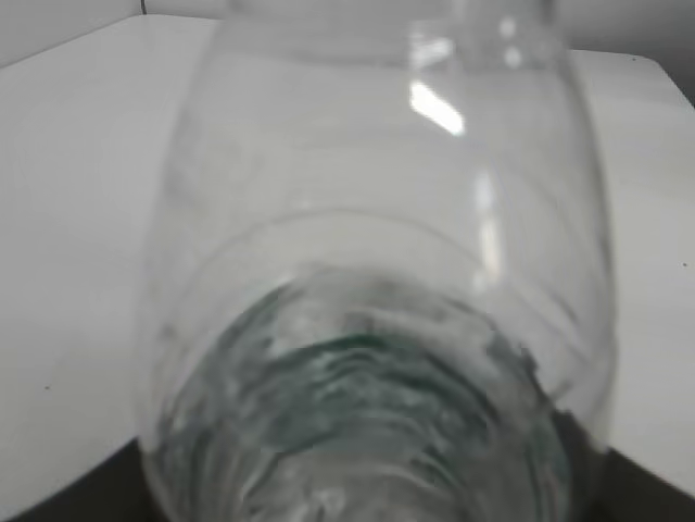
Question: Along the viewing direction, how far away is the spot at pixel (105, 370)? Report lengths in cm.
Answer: 20.0

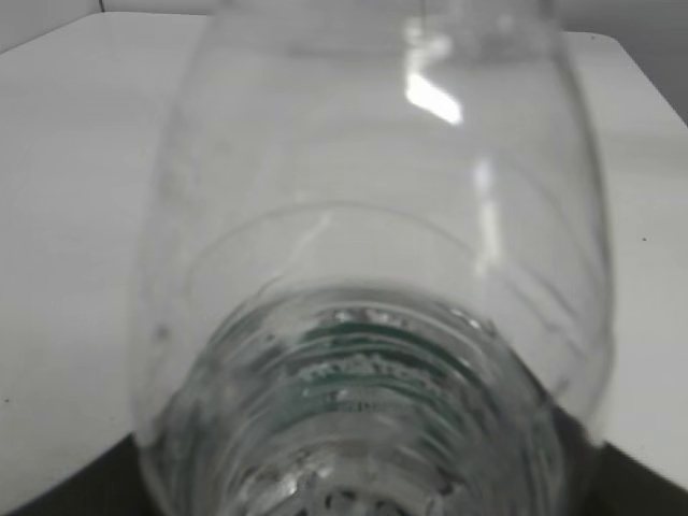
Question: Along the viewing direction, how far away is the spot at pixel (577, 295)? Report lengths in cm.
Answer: 22.5

